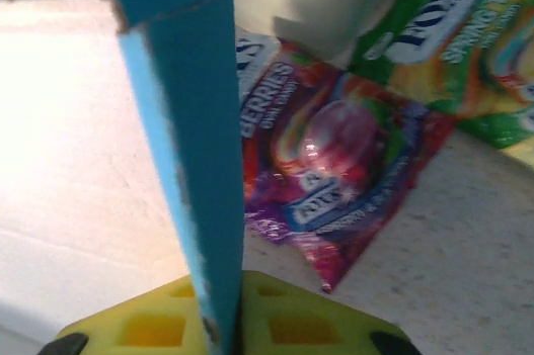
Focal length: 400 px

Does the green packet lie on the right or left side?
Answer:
right
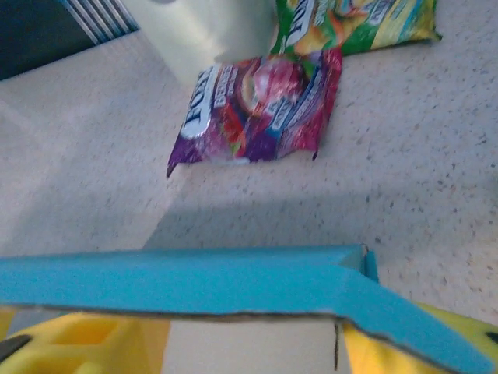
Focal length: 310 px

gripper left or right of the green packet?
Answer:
left
